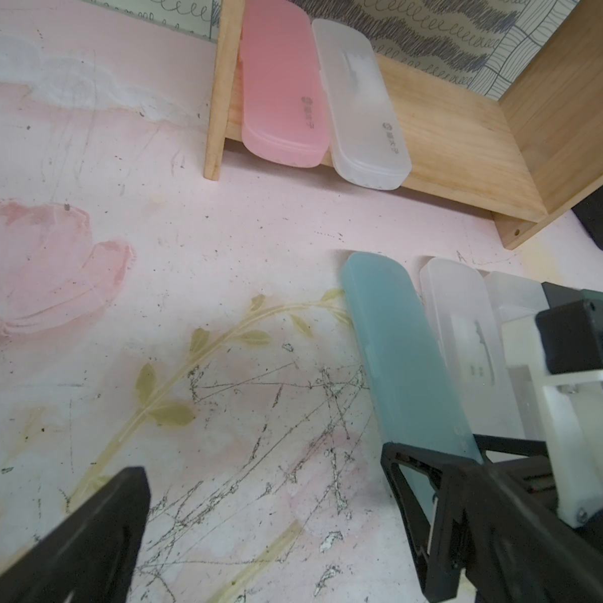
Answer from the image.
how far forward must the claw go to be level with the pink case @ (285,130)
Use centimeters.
23.7
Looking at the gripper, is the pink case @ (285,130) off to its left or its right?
left
